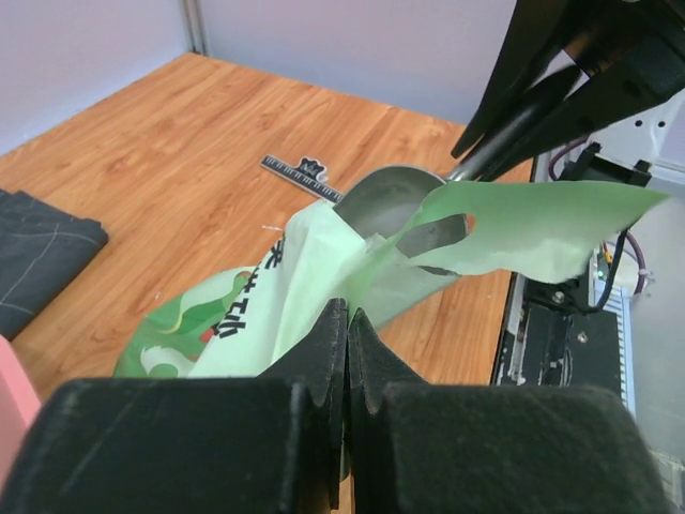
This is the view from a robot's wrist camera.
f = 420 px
| closer: pixel column 191, row 86 or pixel column 122, row 205 | pixel column 122, row 205 |
| pixel column 534, row 347 range from camera | 0.438m |
| pixel column 391, row 95 distance from viewpoint | 0.794m |
| greater camera distance (pixel column 527, row 54, pixel column 237, row 206) | pixel column 237, row 206 |
| pixel column 63, row 160 z-depth | 0.587m |
